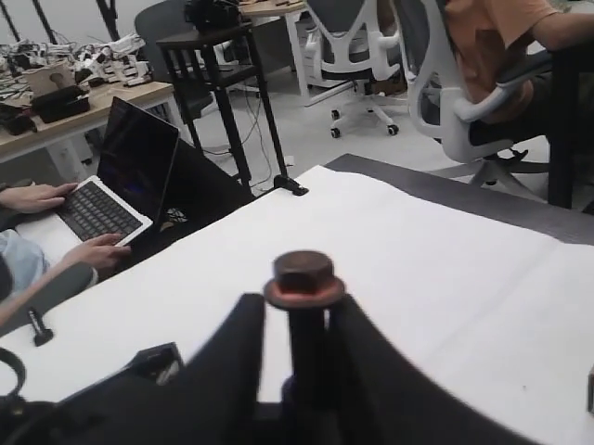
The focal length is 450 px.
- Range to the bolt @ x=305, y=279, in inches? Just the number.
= 4.3
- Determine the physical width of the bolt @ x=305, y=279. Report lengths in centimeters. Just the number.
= 1.5
